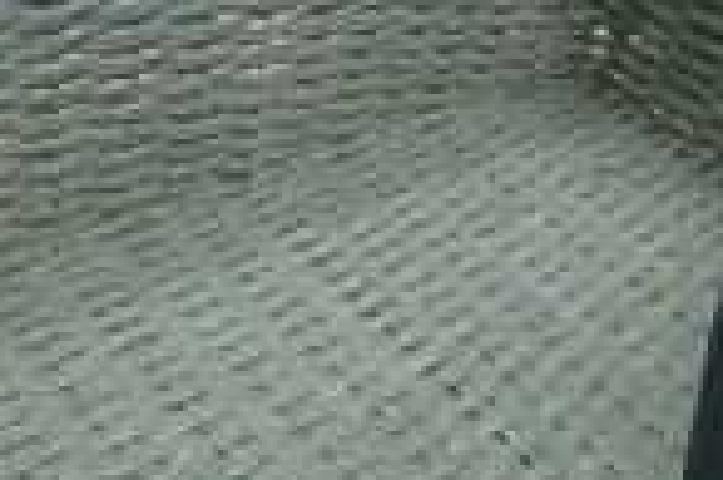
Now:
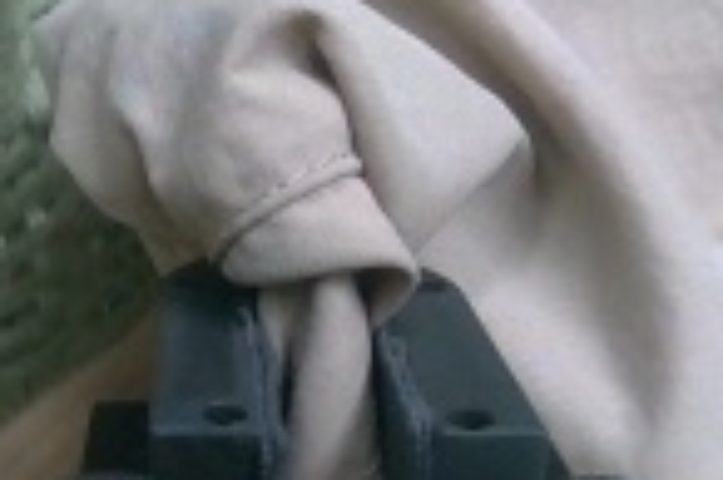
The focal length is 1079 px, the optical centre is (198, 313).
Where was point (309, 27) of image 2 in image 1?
out of view
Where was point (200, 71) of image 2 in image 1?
out of view
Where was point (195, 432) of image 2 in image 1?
on the gripper
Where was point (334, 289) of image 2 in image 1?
out of view
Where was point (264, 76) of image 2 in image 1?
out of view
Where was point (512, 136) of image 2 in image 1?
out of view
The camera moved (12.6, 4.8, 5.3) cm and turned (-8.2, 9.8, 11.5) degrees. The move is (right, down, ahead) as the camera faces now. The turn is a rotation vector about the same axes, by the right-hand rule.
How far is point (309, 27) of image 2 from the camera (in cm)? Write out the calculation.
Match in image 1: out of view, so can't triangulate
Depth ≈ 10.0 cm
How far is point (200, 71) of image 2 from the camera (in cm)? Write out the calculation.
Match in image 1: out of view, so can't triangulate
Depth ≈ 10.0 cm
